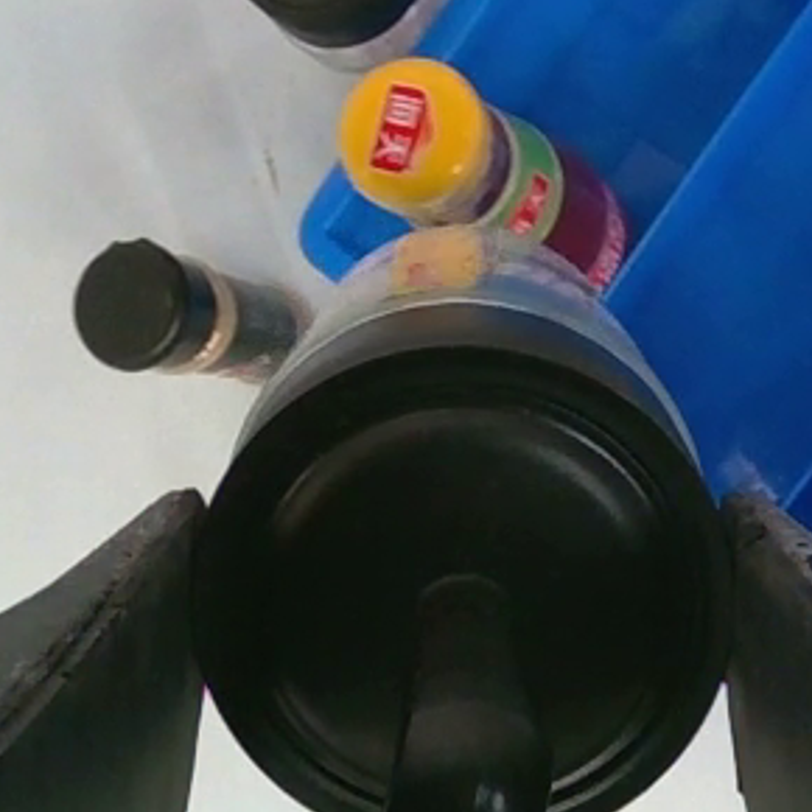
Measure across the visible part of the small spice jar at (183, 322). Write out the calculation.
Real size ≈ 3.5 cm
Edges: (166, 370), (204, 267)
Size in the image = √((204 − 166)² + (370 − 267)²) = 110 px
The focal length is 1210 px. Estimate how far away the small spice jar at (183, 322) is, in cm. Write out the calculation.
Distance from the camera = focal length × real size ÷ size in the image = 1210 × 3.5 ÷ 110 = 38.5 cm
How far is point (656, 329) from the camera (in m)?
0.434
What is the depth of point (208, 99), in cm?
49.1
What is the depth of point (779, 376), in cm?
42.2
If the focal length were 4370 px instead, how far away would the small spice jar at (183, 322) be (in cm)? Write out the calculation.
Distance from the camera = focal length × real size ÷ size in the image = 4370 × 3.5 ÷ 110 = 139.0 cm
